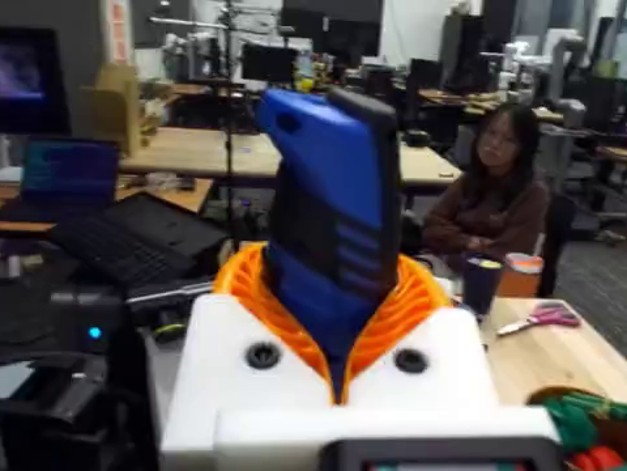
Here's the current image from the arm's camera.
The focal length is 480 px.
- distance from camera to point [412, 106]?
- Estimated at 197.2 inches.
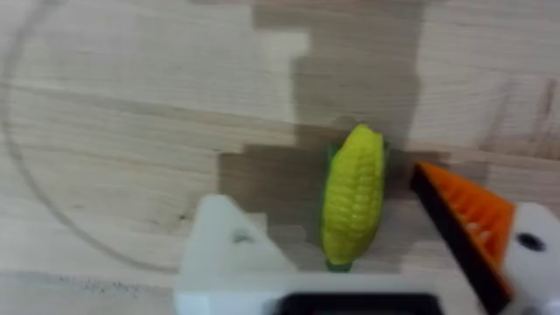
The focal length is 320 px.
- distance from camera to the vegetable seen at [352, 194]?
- Estimated at 6.9 inches.
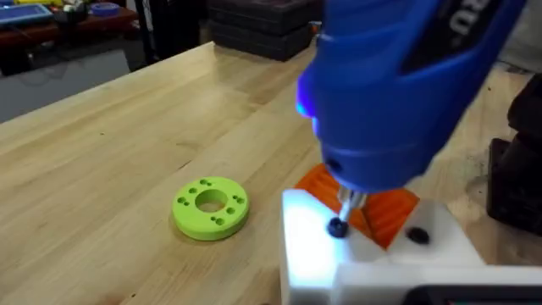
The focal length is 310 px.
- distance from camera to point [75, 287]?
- Estimated at 11.6 inches.
